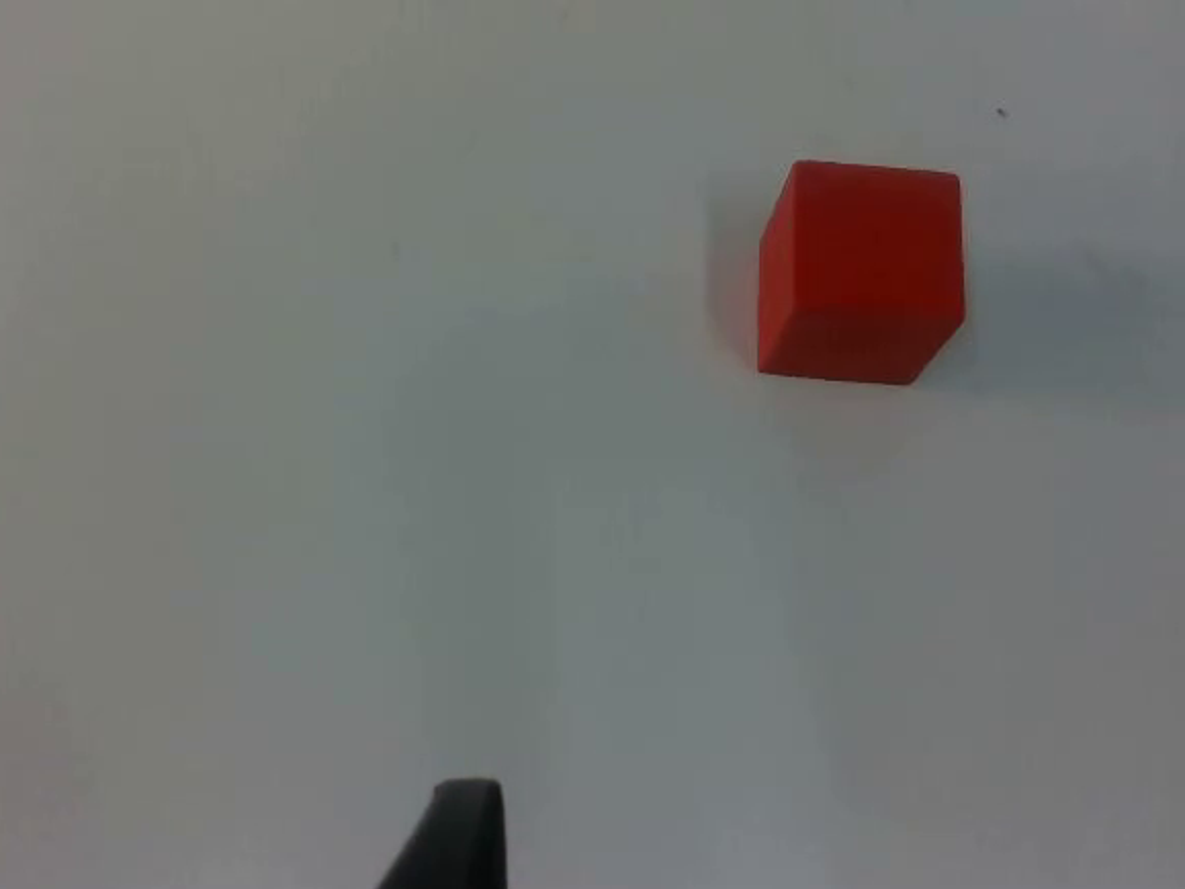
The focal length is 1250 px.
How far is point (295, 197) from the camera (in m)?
0.406
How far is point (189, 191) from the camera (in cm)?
40.4
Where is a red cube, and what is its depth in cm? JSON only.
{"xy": [860, 287], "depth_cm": 35.2}
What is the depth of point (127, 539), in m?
0.368
